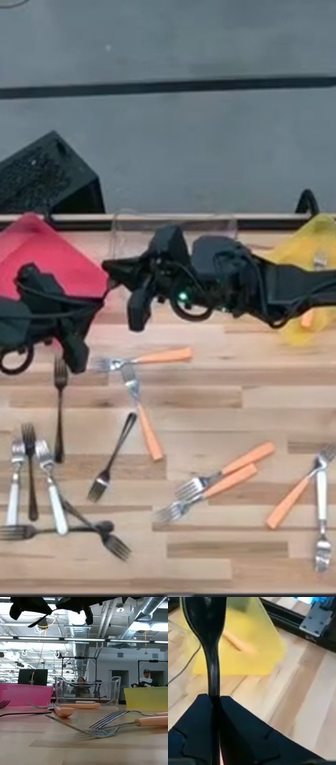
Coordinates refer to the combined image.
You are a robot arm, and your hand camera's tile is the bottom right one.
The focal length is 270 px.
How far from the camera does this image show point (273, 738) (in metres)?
0.073

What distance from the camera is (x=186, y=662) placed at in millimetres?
514

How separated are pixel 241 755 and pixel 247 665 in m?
0.445

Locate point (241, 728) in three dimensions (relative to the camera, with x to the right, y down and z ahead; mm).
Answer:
(-3, 13, 78)

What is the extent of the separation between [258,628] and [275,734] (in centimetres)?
56.0

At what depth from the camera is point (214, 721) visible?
0.088 meters

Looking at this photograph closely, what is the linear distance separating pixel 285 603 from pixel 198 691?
436 mm

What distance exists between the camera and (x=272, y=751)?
0.066m

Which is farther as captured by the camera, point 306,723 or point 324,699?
point 324,699

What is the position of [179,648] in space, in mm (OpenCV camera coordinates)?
(-150, -67, 538)

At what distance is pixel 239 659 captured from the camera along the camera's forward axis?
0.499 m

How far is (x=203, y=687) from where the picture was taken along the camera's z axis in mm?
484

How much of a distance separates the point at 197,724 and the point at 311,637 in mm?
631

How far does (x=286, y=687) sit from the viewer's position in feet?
1.793

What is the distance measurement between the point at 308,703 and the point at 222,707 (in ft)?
1.482

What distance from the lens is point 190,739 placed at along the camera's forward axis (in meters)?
0.068

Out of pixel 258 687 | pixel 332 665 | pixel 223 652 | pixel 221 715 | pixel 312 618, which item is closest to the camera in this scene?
pixel 221 715

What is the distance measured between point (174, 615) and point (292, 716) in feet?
1.149

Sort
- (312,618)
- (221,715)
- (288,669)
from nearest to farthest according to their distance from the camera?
(221,715)
(288,669)
(312,618)

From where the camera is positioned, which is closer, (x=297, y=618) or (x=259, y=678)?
(x=259, y=678)

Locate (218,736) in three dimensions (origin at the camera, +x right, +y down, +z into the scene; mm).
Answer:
(-12, 20, 97)

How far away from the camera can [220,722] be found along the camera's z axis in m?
0.094

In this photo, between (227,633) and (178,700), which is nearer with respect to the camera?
(178,700)
